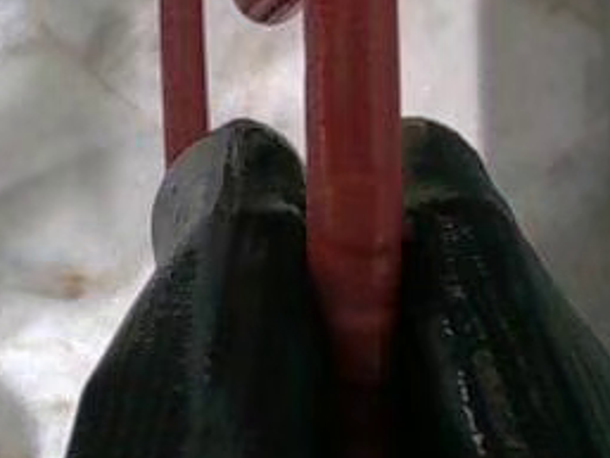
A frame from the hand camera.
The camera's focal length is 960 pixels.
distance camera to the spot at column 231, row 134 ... 8.1 cm
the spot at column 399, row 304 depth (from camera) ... 6.9 cm
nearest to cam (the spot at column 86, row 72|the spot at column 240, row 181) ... the spot at column 240, row 181
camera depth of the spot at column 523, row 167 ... 82.4 cm
